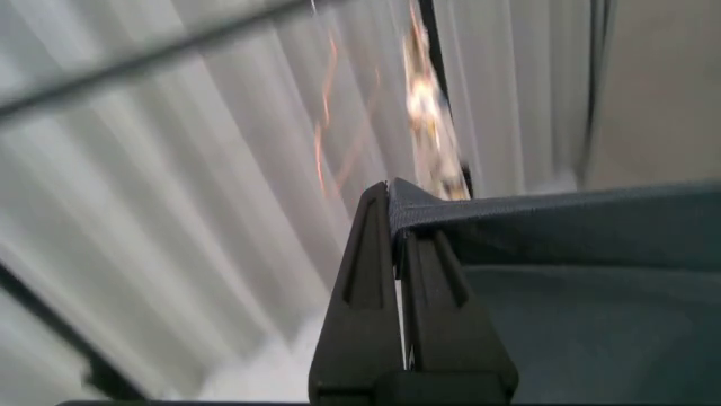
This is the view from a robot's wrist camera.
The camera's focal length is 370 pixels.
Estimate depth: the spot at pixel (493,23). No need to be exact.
I'd estimate 127 centimeters.
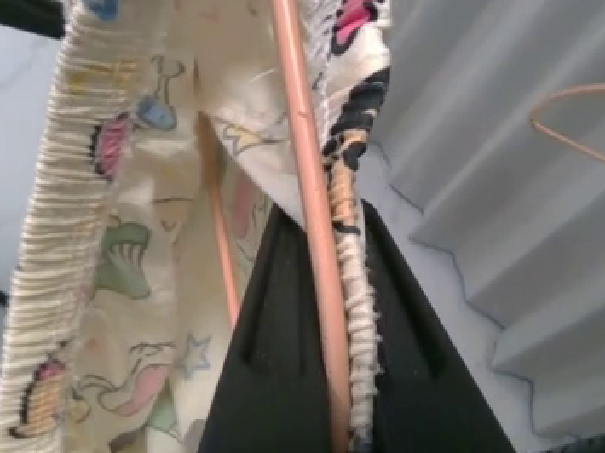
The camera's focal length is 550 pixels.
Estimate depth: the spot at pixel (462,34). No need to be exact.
I'd estimate 142 centimeters.
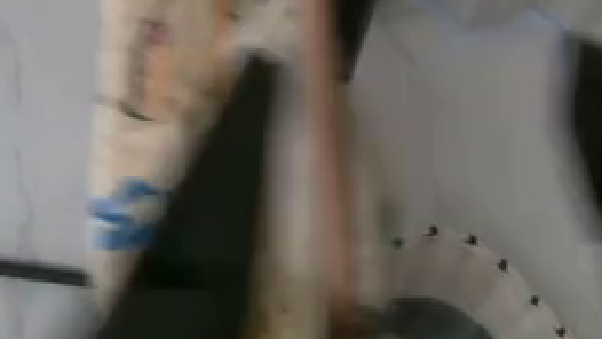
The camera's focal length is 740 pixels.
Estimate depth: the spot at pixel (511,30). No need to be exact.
I'd estimate 121 centimeters.
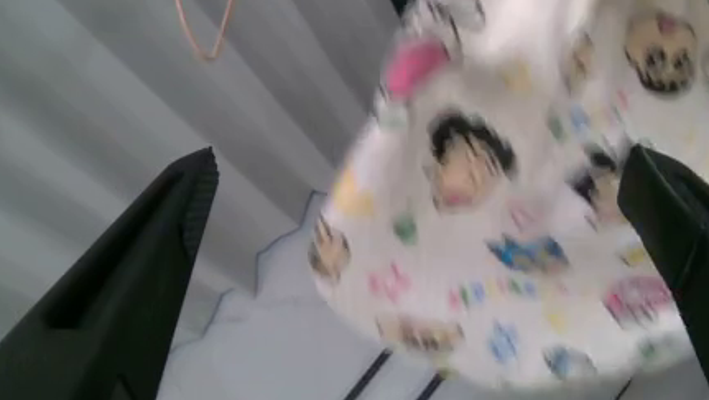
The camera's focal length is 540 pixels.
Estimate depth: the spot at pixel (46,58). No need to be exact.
I'd estimate 107 centimeters.
